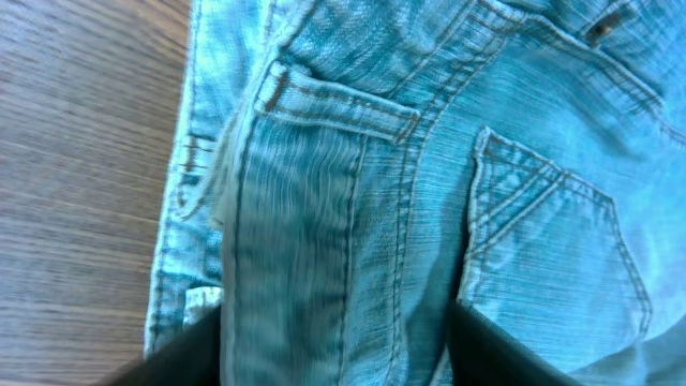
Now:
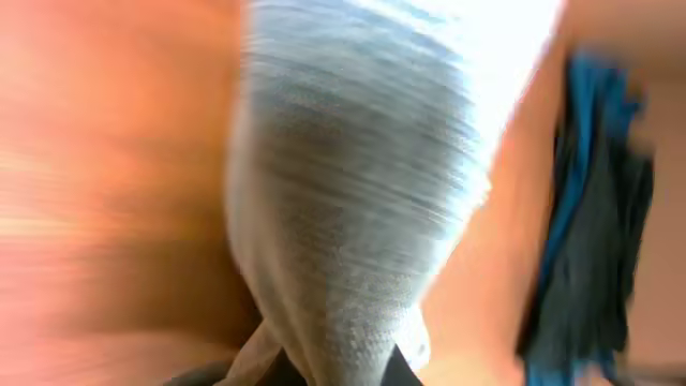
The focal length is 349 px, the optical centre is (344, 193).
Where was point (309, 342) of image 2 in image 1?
on the gripper
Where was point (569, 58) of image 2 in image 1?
out of view
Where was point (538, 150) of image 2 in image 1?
out of view
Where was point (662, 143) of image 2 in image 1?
out of view
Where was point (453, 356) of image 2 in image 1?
out of view
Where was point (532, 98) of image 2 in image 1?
out of view
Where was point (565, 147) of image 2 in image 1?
out of view
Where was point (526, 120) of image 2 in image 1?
out of view
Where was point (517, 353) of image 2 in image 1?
out of view
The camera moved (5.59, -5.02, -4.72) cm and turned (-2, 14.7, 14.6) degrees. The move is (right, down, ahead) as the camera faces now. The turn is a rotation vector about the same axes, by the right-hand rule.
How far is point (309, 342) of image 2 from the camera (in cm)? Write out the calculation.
In image 1: it moves with the camera, so can't triangulate
Depth ≈ 6.9 cm
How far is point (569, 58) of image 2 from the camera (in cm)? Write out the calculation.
In image 1: out of view, so can't triangulate
Depth ≈ 57.1 cm
